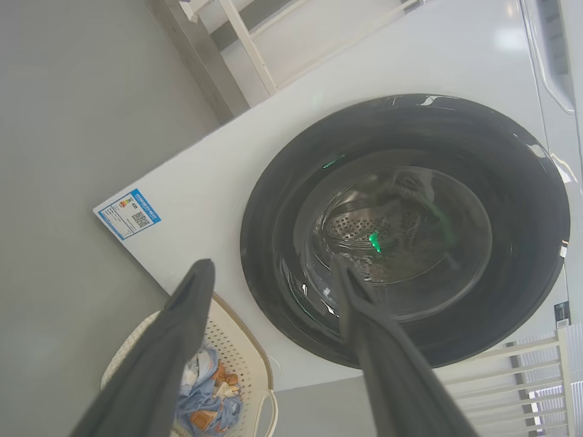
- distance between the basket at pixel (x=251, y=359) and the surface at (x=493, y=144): 23.1 inches
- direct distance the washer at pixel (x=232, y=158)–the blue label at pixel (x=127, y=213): 9.1 inches
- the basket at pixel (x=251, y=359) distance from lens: 25.0 inches
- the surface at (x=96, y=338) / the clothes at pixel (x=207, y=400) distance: 8.9 inches
